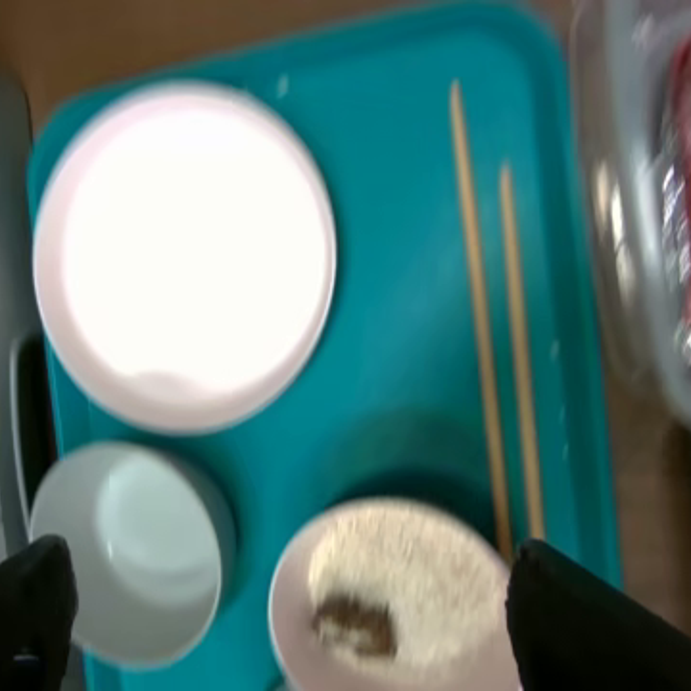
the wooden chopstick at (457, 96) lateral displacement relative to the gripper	8.1 centimetres right
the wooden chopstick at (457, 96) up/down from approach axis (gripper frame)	5.5 centimetres up
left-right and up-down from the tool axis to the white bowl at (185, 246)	6.0 centimetres left, 2.6 centimetres down
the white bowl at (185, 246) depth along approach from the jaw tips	27.2 centimetres
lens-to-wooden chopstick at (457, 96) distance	30.4 centimetres
